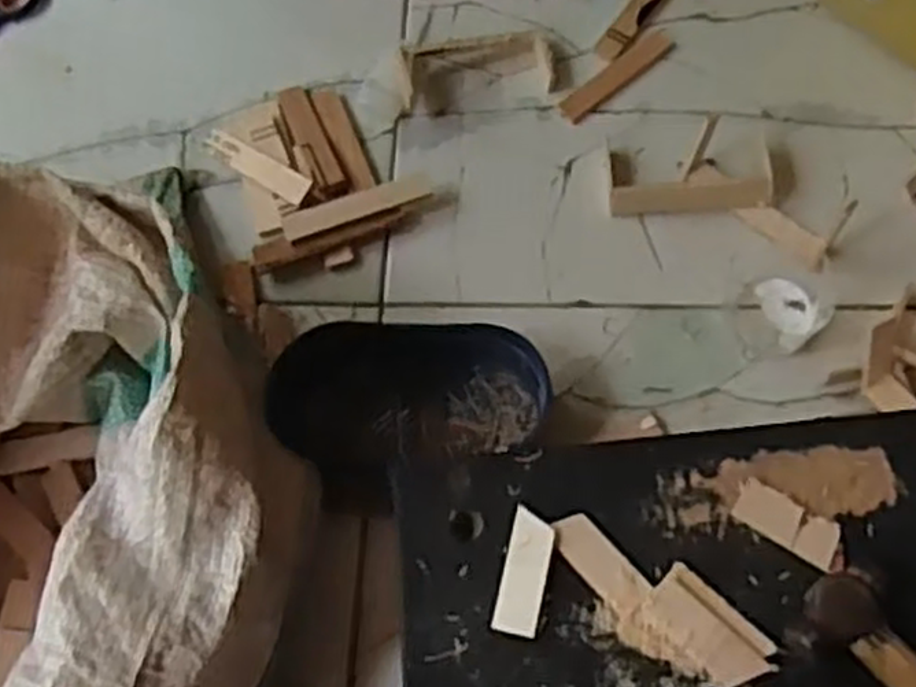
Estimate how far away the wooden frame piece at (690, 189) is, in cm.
66.8
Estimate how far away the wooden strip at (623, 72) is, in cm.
72.3
